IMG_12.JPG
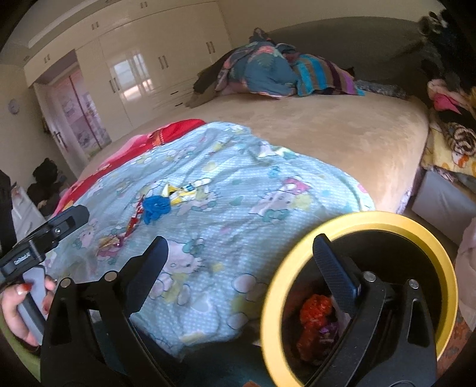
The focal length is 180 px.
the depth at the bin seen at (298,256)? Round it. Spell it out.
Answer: twenty centimetres
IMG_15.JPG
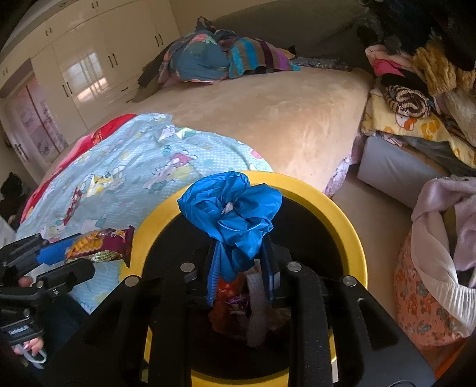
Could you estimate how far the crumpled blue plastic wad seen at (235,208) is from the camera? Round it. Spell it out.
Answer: eleven centimetres
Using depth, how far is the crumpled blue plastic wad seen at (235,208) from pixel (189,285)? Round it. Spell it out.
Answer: five centimetres
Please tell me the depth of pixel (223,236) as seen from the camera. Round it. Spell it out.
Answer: ten centimetres
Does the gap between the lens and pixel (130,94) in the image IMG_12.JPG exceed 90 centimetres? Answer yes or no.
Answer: yes
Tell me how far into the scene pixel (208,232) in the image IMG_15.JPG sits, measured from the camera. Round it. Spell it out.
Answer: ten centimetres
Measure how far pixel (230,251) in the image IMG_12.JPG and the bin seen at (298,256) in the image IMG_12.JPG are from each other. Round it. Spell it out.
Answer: ten centimetres
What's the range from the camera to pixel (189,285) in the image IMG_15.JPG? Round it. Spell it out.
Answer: seven centimetres
